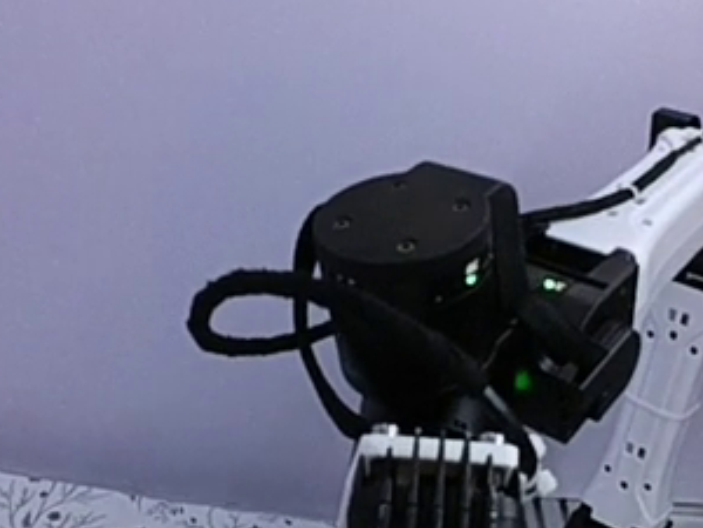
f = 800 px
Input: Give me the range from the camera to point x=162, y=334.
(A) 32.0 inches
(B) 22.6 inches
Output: A
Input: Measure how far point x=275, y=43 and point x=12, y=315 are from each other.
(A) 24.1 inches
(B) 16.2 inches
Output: B
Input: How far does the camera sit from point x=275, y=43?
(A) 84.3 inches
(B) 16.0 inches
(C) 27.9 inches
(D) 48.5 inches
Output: C
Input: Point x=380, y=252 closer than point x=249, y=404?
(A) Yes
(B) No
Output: A
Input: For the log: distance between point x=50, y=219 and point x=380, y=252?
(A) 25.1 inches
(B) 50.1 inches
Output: A
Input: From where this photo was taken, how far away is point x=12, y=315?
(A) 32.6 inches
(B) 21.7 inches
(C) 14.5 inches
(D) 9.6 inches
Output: A
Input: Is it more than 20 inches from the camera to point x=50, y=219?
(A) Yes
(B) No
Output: A
